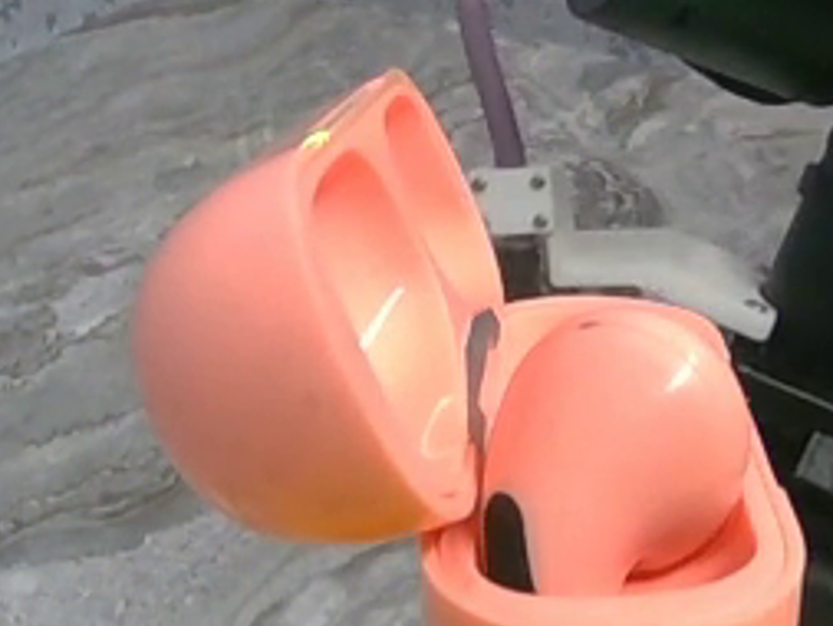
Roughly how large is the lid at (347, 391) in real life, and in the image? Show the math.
Real span: about 2.3 cm
Endpoints: (251, 166), (409, 535)
Span in pixels = sqrt((409 - 251)^2 + (535 - 166)^2) = 401 px
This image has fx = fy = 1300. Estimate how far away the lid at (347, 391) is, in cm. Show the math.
Depth = focal length * real span / span in pixels = 1300 * 2.3 / 401 = 7.5 cm
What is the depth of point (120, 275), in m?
0.56
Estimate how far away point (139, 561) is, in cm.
41.2
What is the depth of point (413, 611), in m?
0.40
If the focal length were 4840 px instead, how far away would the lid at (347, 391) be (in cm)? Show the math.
Depth = focal length * real span / span in pixels = 4840 * 2.3 / 401 = 27.8 cm
